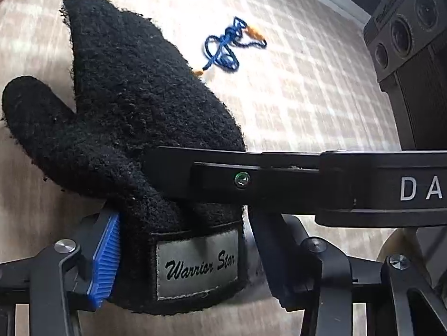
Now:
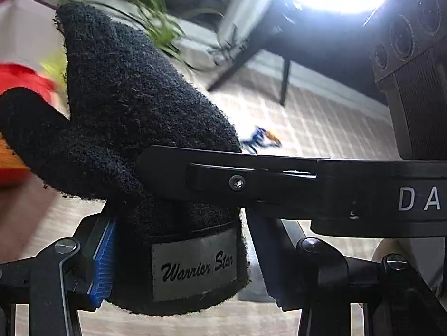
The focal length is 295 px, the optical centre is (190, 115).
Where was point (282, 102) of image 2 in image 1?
out of view
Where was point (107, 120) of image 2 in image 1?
moved
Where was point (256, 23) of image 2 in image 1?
out of view
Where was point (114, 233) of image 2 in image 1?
on the gripper
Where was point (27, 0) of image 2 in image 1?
out of view
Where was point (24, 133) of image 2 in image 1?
moved
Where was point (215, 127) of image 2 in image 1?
moved
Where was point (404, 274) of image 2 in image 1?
on the gripper
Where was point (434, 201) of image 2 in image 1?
on the gripper
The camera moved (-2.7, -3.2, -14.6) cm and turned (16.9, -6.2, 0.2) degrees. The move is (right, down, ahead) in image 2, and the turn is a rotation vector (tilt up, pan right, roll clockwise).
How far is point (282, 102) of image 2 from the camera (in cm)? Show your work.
Match in image 1: out of view, so can't triangulate
Estimated depth ≈ 55.6 cm
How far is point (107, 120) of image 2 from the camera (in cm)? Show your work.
Match in image 1: it moved, so can't triangulate
Estimated depth ≈ 10.9 cm
